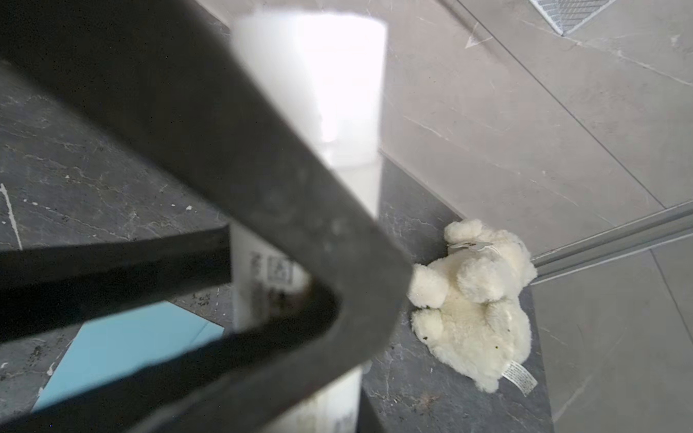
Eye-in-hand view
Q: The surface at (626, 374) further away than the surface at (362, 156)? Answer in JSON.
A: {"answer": true}
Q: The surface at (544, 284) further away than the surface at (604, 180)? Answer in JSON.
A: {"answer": true}
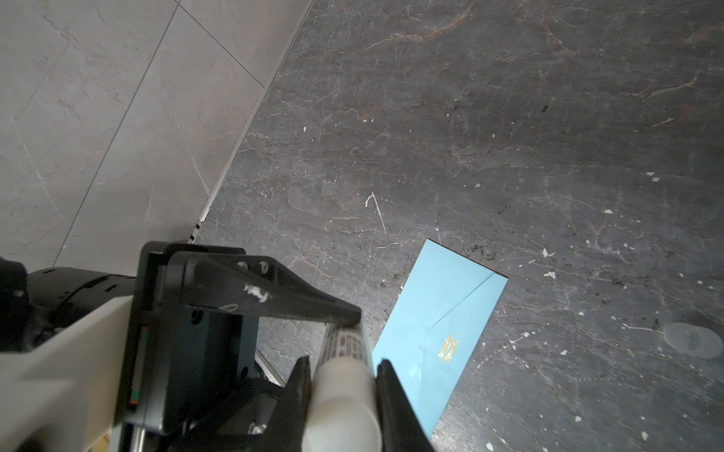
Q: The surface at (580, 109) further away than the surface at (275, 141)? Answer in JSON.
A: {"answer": false}
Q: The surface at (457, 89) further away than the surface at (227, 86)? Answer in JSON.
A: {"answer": false}
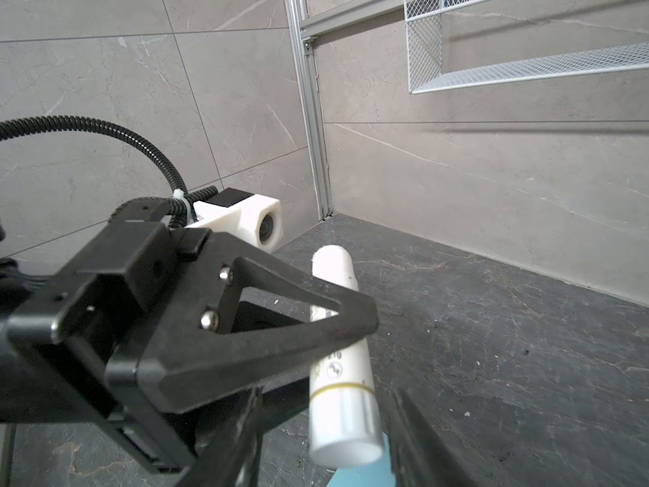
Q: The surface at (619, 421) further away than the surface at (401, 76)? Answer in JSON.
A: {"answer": false}
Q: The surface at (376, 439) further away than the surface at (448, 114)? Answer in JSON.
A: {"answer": false}
